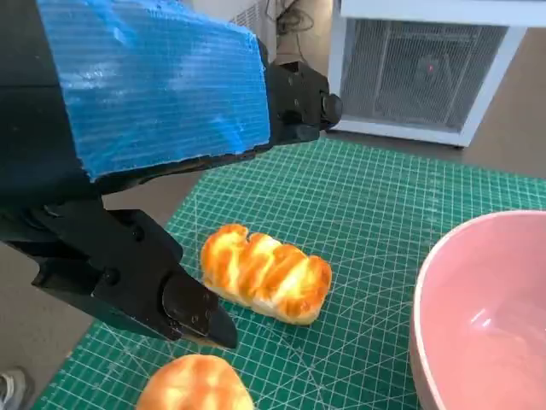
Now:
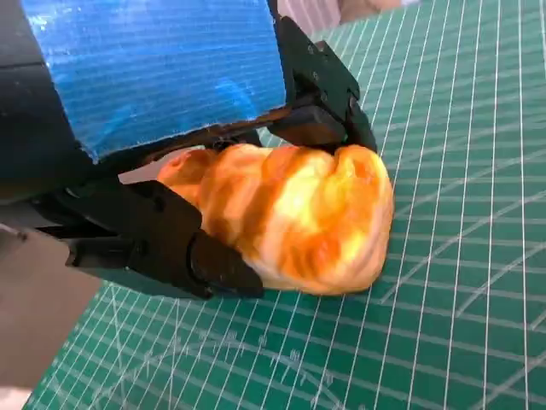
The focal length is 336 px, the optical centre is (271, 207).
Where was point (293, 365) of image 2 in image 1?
[271, 355]
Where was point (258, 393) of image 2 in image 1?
[253, 367]
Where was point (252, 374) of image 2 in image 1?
[249, 358]
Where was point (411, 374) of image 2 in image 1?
[324, 363]
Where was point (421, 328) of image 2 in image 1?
[330, 345]
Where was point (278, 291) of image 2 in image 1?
[263, 317]
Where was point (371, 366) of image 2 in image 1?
[308, 359]
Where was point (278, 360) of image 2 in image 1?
[263, 352]
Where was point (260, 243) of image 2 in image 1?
[274, 297]
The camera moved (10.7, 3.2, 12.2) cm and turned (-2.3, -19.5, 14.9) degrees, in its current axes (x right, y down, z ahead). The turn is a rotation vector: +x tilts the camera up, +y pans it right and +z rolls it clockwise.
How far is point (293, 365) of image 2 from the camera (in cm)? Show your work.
In image 1: (271, 355)
Lens distortion: small
Corrected for the turn = (271, 355) rotated by (2.3, 19.5, -14.9) degrees = (428, 330)
Parallax in x = 428 − 293 = 135 px
Pixels from centre = 428 − 271 = 157 px
Depth = (focal length × move right − pixels from centre × move ahead) / parallax = (336 × 10.7 − 157 × 12.2) / 135 = (3595.2 − 1915.4) / 135 = 1679.8 / 135 = 12.4 cm
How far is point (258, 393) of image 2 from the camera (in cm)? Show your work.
In image 1: (253, 367)
Lens distortion: small
Corrected for the turn = (253, 367) rotated by (2.3, 19.5, -14.9) degrees = (411, 344)
Parallax in x = 411 − 258 = 153 px
Pixels from centre = 411 − 271 = 140 px
Depth = (focal length × move right − pixels from centre × move ahead) / parallax = (336 × 10.7 − 140 × 12.2) / 153 = (3595.2 − 1708) / 153 = 1887.2 / 153 = 12.3 cm
